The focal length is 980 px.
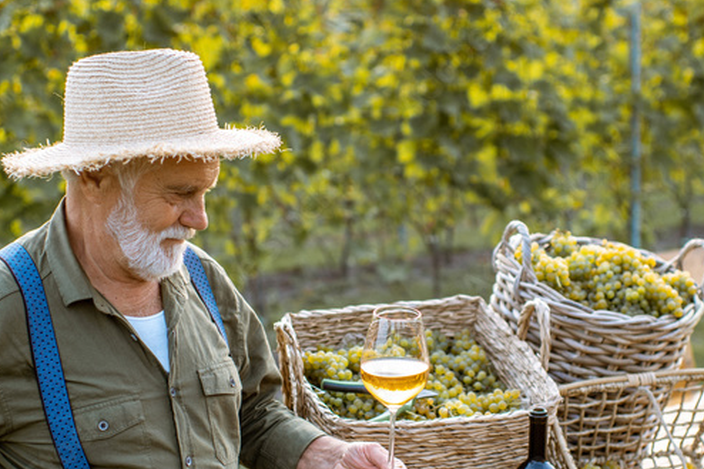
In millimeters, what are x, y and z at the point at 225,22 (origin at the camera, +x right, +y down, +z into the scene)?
(-693, -1169, 5460)

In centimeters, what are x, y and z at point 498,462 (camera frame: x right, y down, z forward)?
(26, 40, 172)

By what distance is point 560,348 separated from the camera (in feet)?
6.55

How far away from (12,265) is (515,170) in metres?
4.35

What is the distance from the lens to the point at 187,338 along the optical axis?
168 centimetres

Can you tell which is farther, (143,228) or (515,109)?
(515,109)

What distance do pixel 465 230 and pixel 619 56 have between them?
228cm

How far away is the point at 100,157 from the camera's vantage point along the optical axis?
1506 millimetres

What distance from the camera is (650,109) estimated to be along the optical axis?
6.79 m

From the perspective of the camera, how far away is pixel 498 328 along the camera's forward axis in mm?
2047

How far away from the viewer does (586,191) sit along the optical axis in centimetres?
673

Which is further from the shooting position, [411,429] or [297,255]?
[297,255]

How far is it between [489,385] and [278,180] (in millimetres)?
3680

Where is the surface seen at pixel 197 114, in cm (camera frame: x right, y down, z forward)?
(-25, -20, 162)

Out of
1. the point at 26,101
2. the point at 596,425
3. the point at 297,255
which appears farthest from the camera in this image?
the point at 297,255

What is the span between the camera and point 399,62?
5531 mm

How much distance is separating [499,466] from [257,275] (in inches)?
172

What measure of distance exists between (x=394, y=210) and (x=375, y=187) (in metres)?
0.20

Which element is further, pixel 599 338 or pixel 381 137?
pixel 381 137

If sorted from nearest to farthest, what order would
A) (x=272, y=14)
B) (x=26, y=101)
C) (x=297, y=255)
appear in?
(x=26, y=101) < (x=272, y=14) < (x=297, y=255)

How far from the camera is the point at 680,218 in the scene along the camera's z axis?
10040mm

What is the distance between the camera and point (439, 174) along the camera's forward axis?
569 centimetres

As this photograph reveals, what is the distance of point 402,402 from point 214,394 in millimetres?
328
